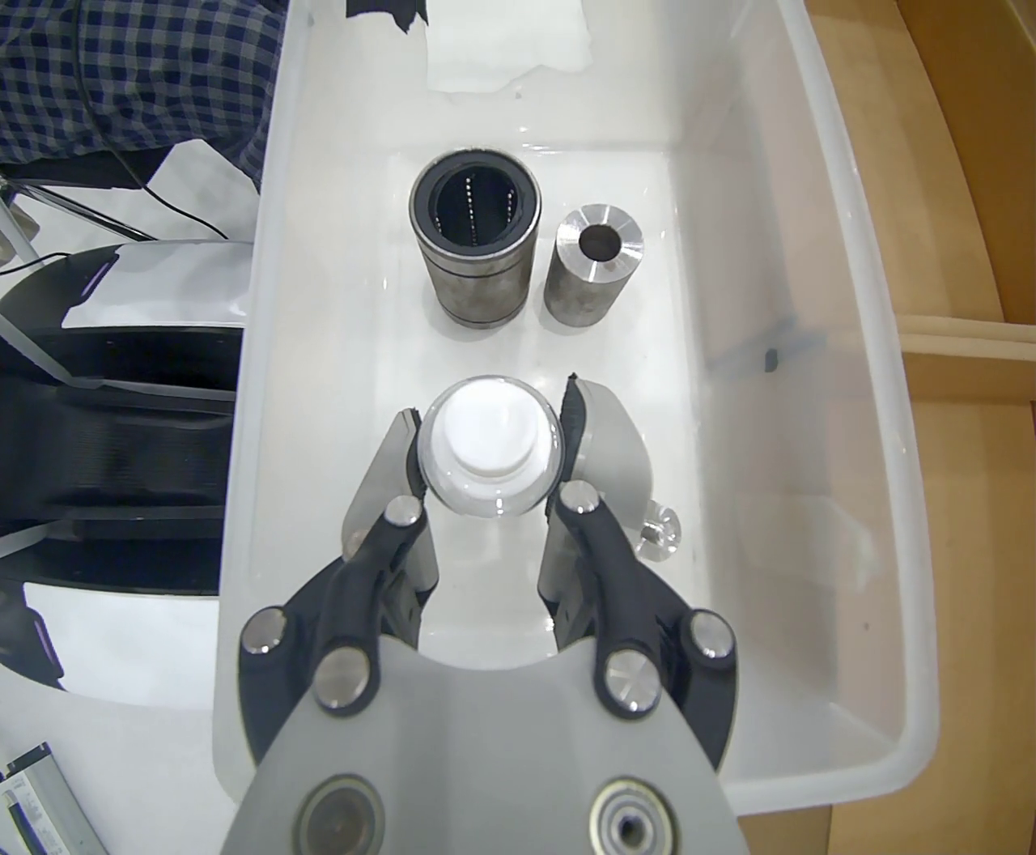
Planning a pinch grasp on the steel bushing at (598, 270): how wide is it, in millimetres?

35 mm

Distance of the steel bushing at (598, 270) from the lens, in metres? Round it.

0.16 m

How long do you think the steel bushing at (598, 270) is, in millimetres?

59 mm

